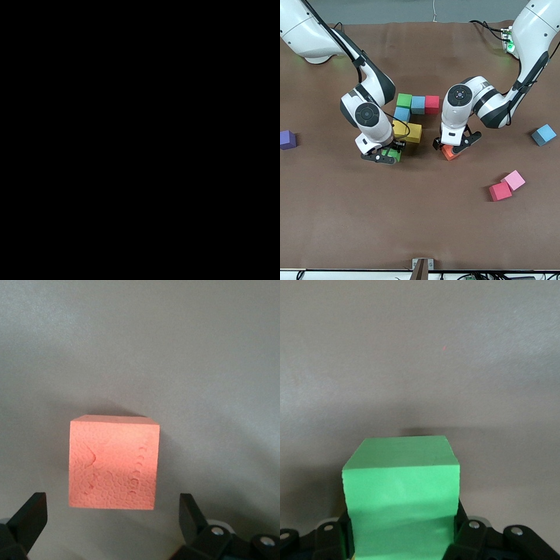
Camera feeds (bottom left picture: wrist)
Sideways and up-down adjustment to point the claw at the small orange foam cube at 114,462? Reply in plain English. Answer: Adjust 0.2 cm to the right and 3.7 cm up.
